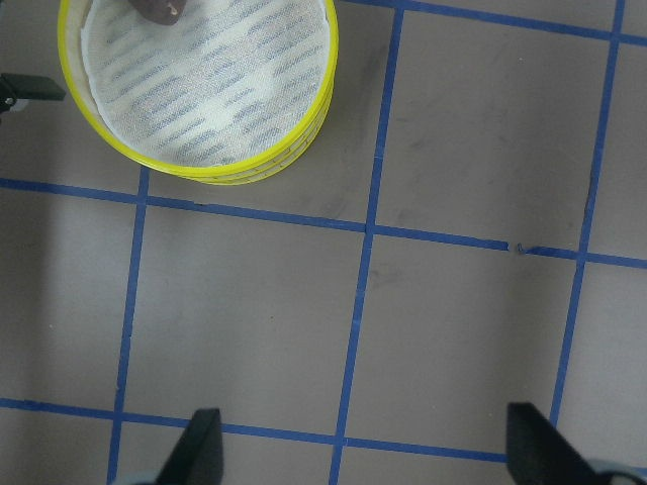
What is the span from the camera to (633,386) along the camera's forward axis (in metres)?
0.53

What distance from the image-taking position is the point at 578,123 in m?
0.50

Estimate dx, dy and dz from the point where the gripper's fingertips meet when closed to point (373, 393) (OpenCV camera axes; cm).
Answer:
(3.8, 11.2, 36.0)

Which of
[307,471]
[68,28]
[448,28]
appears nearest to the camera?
[68,28]

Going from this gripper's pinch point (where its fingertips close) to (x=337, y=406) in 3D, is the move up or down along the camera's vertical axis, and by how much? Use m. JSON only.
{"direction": "down", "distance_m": 0.126}

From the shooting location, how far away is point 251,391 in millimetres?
515

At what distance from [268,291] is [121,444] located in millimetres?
236

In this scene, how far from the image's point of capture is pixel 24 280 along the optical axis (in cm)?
49.7

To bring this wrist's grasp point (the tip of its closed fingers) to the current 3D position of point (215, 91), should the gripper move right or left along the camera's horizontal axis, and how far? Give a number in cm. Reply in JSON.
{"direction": "left", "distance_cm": 11.3}

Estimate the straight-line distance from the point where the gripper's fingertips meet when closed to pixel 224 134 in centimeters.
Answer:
32.2

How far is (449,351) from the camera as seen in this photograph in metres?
0.52

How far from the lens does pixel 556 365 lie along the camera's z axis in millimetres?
525

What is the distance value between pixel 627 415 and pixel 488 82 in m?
0.41

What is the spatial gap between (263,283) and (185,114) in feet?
0.63

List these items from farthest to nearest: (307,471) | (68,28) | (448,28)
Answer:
(307,471) > (448,28) > (68,28)

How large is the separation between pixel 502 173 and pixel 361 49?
202 millimetres

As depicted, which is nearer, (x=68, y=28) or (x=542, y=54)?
(x=68, y=28)

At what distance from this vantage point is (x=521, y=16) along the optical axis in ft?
1.62

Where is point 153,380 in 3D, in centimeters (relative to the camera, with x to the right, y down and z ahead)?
(-19.3, 15.4, 51.0)

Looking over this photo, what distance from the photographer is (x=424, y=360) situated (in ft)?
1.70

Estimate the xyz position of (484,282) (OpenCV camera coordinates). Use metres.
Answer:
(0.171, 0.047, 0.515)

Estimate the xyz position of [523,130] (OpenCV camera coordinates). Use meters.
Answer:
(0.209, -0.117, 0.503)

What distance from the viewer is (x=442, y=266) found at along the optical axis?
51.2 cm

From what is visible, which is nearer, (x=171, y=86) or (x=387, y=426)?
(x=171, y=86)

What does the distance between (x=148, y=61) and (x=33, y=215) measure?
0.22 meters

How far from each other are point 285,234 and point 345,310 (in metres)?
0.10
